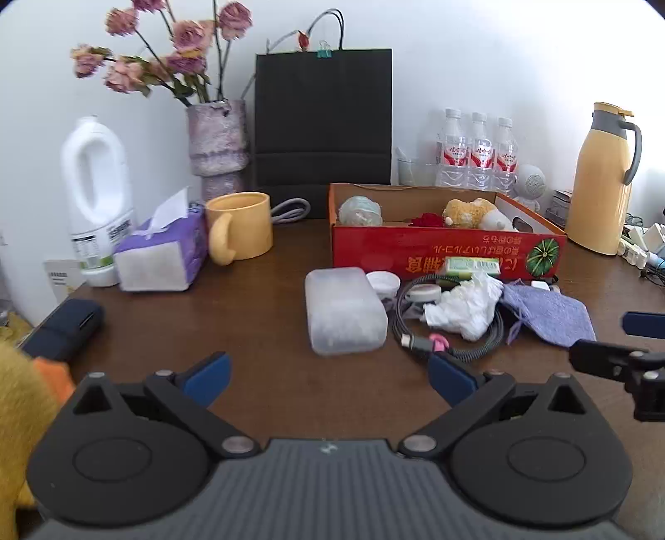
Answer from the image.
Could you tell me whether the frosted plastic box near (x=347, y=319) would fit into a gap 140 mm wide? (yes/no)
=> yes
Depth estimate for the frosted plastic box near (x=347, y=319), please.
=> 257 mm
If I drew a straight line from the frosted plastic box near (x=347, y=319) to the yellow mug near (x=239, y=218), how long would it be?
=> 229 mm
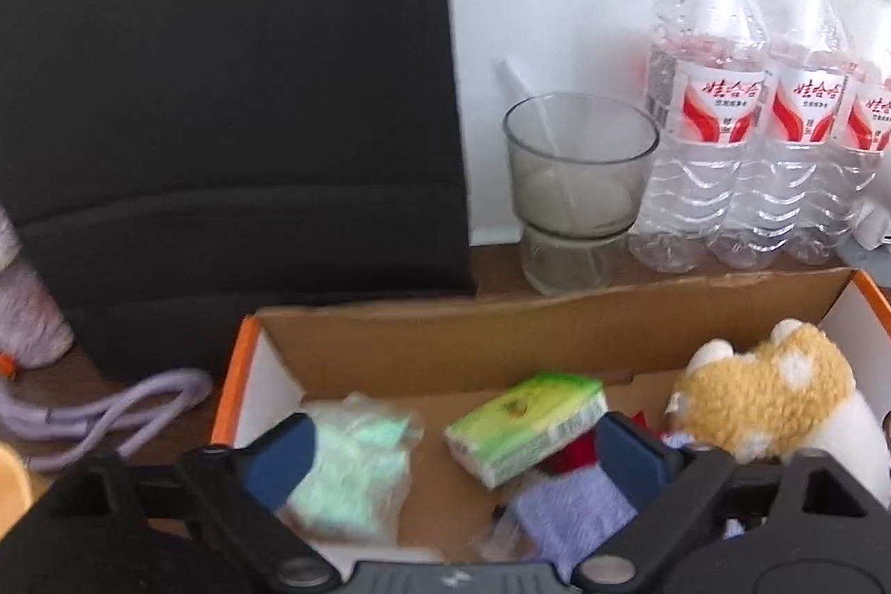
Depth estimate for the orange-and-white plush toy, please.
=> 205 mm
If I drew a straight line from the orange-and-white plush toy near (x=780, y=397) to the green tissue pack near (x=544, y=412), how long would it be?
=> 113 mm
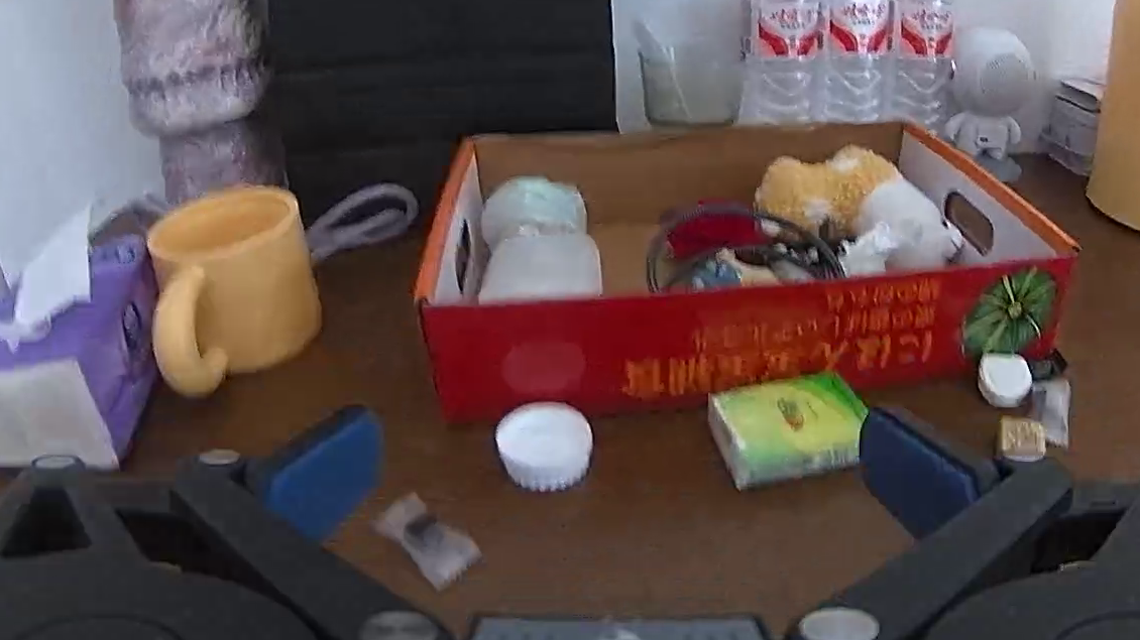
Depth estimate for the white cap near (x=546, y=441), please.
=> 317 mm
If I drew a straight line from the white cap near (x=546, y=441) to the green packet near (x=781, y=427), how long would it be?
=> 102 mm
